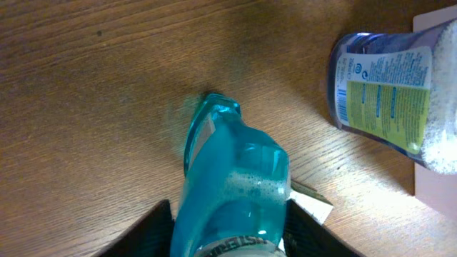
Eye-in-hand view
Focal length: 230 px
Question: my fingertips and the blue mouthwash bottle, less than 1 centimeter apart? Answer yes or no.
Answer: No.

